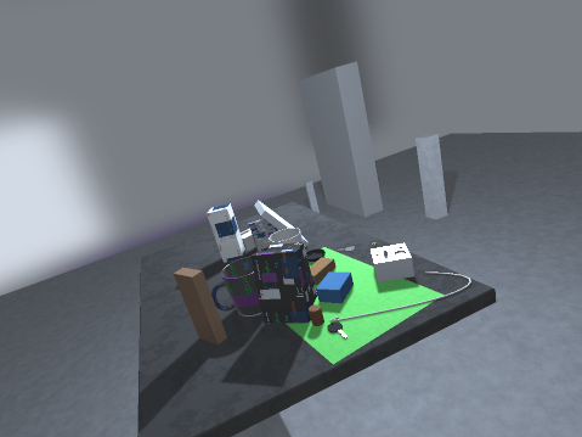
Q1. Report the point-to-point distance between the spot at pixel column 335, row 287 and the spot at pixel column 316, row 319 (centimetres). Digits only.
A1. 8.1

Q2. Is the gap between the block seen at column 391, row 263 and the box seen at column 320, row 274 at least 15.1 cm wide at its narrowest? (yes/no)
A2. No.

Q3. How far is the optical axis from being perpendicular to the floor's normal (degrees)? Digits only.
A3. 18

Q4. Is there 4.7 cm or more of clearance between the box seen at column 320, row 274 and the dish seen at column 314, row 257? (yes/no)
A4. No.

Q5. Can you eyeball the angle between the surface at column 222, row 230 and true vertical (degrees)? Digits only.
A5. 0

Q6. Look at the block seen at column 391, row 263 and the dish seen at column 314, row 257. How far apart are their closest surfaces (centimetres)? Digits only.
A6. 13.2

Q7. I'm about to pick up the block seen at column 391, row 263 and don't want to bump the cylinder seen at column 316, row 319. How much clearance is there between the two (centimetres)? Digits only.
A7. 14.5

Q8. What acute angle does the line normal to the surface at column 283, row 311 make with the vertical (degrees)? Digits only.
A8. 77

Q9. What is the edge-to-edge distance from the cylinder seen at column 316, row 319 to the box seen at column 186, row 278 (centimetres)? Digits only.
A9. 16.2

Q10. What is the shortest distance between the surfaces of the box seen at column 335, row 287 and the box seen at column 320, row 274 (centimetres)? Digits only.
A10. 3.0

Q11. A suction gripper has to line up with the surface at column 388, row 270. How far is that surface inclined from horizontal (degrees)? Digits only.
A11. 90

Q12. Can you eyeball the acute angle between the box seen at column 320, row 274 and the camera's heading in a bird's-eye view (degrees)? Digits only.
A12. 43

